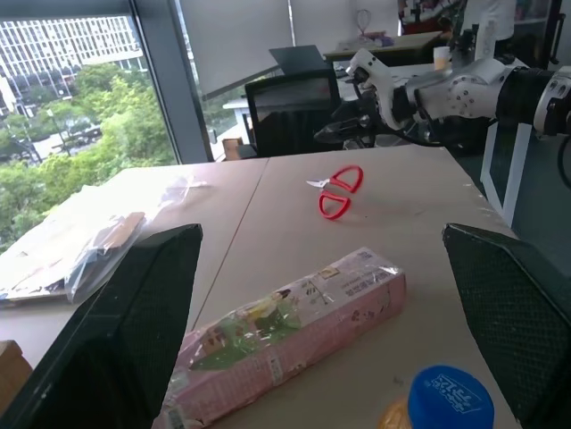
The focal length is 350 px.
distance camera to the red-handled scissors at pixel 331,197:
54.3cm
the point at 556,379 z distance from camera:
6.1cm
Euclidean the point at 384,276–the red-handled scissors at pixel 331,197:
23.0cm
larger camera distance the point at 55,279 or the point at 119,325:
the point at 55,279
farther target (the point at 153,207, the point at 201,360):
the point at 153,207
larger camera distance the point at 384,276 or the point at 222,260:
the point at 222,260
